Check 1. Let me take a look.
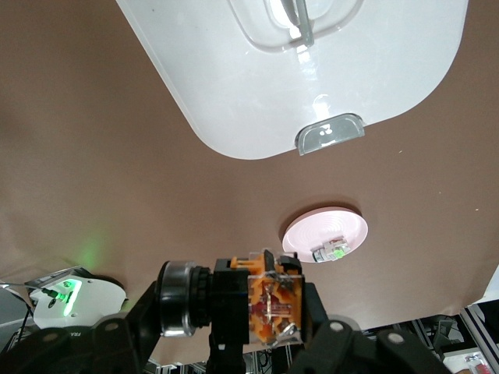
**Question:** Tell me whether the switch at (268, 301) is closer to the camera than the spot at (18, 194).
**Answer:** Yep.

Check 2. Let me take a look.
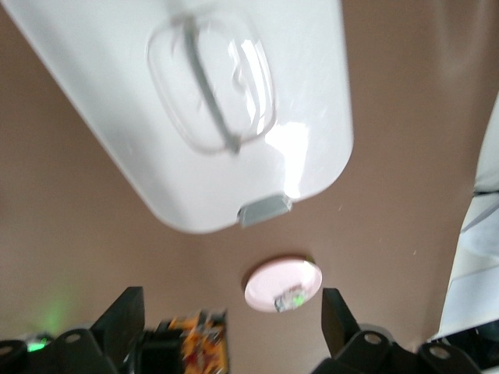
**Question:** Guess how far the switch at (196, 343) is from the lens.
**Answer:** 0.189 metres.

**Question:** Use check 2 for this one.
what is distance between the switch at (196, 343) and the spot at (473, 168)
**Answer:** 0.652 metres.

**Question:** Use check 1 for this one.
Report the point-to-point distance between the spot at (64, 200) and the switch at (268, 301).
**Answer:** 0.518 metres.

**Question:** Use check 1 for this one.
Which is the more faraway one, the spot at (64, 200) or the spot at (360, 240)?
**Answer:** The spot at (360, 240).

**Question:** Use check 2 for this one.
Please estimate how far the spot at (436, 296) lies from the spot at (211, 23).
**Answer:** 1.006 metres.

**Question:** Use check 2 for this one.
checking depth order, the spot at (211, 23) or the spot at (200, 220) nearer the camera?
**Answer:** The spot at (211, 23).

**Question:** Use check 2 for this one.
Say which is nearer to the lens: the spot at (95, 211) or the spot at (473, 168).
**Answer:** The spot at (95, 211).

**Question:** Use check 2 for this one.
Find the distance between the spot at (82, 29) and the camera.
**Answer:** 0.221 metres.

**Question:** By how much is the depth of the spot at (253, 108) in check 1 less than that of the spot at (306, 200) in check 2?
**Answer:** 0.313 metres.

